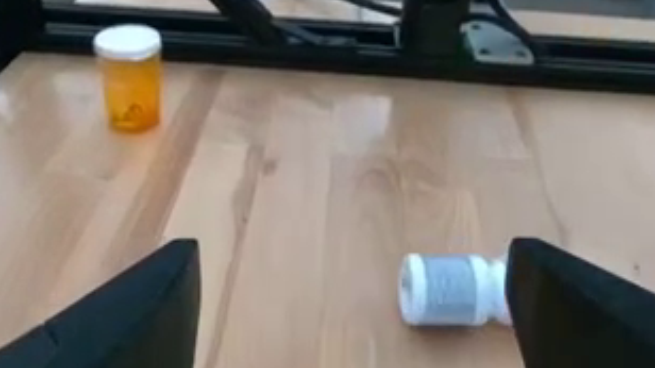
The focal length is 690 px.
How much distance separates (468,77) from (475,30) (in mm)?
48

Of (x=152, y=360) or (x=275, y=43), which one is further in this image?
(x=275, y=43)

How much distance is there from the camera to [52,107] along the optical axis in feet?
1.678

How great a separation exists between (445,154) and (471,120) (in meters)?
0.059

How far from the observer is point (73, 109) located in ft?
1.675

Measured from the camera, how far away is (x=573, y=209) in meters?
0.448

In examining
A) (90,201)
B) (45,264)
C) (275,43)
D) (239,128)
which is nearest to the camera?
(45,264)

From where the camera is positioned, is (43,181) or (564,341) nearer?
(564,341)

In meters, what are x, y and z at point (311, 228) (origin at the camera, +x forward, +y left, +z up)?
(0.413, 0.010, -0.026)

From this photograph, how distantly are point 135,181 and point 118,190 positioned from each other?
13 millimetres

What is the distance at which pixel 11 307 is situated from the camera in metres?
0.343

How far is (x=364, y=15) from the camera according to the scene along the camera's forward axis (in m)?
0.662

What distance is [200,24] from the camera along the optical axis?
1.977 feet

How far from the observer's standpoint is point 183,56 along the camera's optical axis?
23.01 inches

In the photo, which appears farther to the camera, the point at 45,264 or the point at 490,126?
the point at 490,126

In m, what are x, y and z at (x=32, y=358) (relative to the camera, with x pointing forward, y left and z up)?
(0.066, 0.029, -0.017)

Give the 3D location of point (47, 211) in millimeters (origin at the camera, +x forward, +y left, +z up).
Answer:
(408, 169, -16)

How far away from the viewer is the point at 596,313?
83 mm

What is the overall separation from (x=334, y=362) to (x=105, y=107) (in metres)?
0.268

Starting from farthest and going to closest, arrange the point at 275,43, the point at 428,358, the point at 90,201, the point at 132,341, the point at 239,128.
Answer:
the point at 275,43 > the point at 239,128 > the point at 90,201 > the point at 428,358 > the point at 132,341

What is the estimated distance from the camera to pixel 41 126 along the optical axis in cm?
49.0

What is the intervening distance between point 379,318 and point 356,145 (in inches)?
6.60

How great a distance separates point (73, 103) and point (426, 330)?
0.326m
